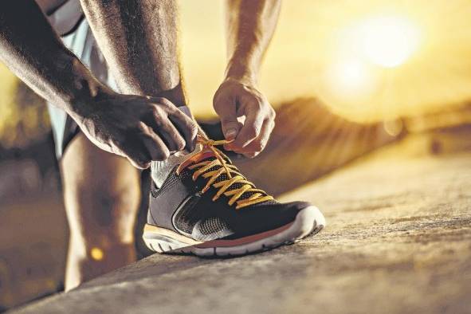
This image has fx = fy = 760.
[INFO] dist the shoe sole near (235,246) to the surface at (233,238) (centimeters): 1.3
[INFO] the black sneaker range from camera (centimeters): 118.0
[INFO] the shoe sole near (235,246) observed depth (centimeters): 115.5
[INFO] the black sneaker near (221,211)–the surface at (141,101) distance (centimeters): 23.5
